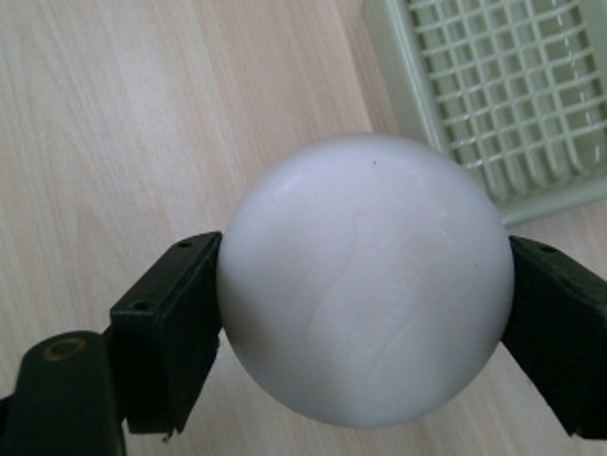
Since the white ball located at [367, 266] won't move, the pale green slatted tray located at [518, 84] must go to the left in the image to meet it.
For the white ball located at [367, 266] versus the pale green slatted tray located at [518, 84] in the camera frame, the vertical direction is down.
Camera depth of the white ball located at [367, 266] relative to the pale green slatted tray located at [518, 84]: closer.
